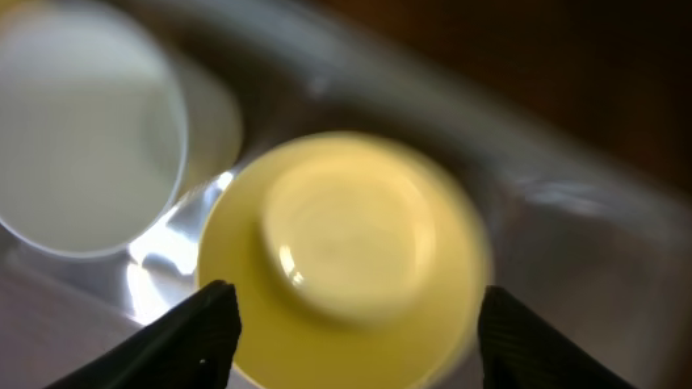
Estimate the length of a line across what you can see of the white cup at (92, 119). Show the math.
True size ≈ 7.6 cm
Edges: (9, 230), (151, 41)
Apparent size = √((151 − 9)² + (230 − 41)²) = 236 px
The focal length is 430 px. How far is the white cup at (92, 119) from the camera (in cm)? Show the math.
Distance from the camera = focal length × true size / apparent size = 430 × 7.6 / 236 = 13.8 cm
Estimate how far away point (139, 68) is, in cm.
13.0
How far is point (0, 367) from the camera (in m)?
0.238
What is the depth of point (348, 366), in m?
0.207
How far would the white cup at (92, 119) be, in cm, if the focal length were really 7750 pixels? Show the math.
Distance from the camera = focal length × true size / apparent size = 7750 × 7.6 / 236 = 249.6 cm
